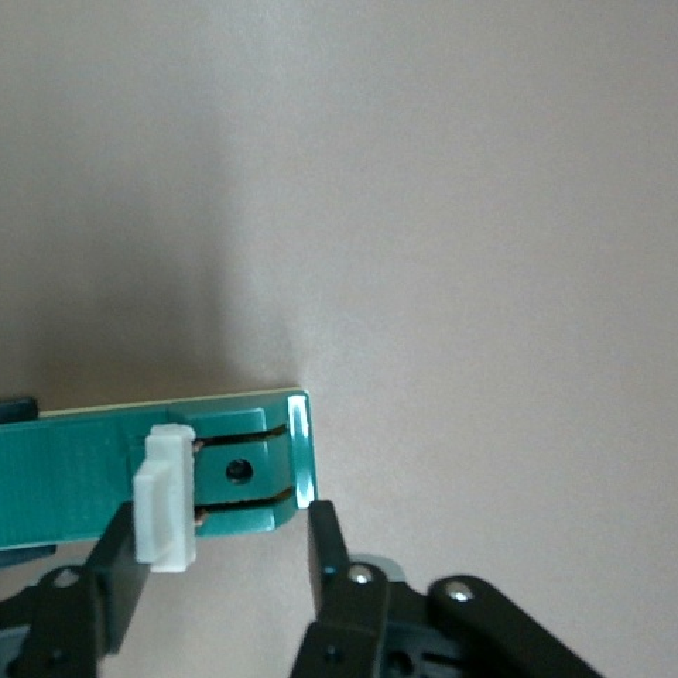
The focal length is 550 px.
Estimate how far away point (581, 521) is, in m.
0.236
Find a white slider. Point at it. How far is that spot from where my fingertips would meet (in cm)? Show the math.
Where the fingertips would meet: at (226, 540), depth ≈ 16.4 cm
White slider: at (164, 493), depth ≈ 15.0 cm
Ahead = object depth - fingertip depth = 15.0 - 16.4 = -1.4 cm
Right of the fingertips ≈ -1.6 cm
Down from the fingertips ≈ -1.8 cm
Distance = √(ahead² + right² + down²) = √((-1.4)² + (-1.6)² + (-1.8)²) = 2.8 cm
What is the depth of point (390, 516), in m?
0.229
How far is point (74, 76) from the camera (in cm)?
22.1
